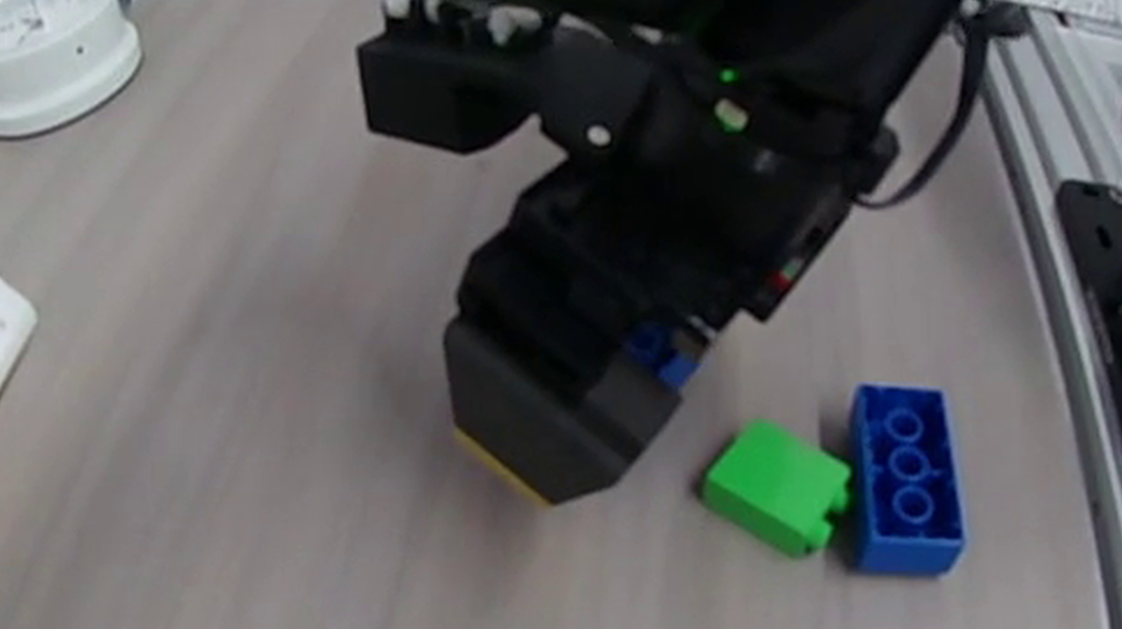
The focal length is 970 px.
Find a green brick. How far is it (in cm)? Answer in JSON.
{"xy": [776, 489], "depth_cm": 30.1}
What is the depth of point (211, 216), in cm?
41.7
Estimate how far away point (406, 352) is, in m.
0.361
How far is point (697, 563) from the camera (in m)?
0.301
